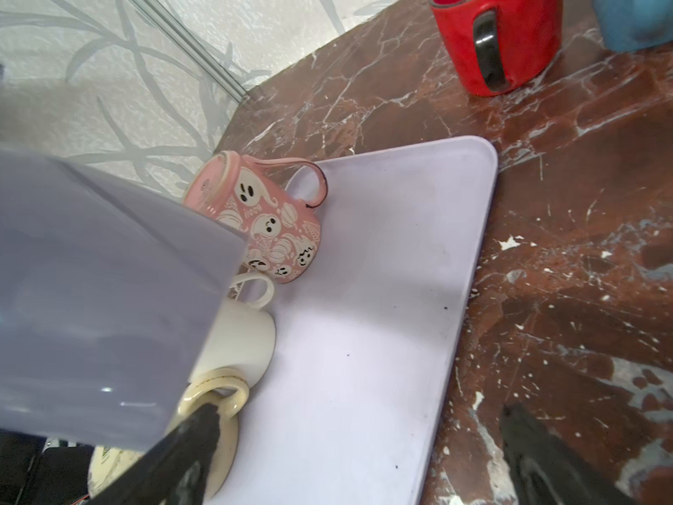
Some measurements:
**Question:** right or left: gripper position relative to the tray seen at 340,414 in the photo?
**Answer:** right

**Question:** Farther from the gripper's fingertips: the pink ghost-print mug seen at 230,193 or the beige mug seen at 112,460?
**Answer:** the beige mug

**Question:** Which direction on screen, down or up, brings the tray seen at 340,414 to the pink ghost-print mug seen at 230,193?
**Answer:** up

